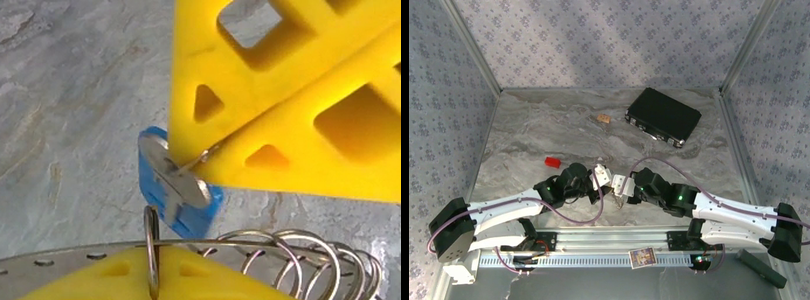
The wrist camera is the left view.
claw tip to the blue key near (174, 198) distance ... 18 millimetres.
